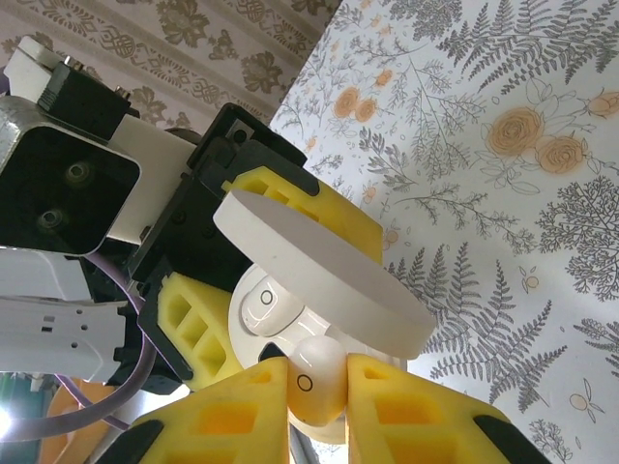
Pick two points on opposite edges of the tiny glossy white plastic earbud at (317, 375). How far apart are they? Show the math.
True size ≈ 2.0 cm
Opposite edges: (317, 335), (317, 425)
Size in the image = 425 − 335 = 90 px
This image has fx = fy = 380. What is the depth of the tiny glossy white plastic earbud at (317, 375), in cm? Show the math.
Distance from the camera = focal length × true size / size in the image = 380 × 2.0 / 90 = 8.4 cm
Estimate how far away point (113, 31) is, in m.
0.51
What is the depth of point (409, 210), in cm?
34.2
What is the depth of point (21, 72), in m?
0.13
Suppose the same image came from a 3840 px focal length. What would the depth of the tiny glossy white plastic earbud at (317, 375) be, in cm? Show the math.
Distance from the camera = focal length × true size / size in the image = 3840 × 2.0 / 90 = 85.3 cm
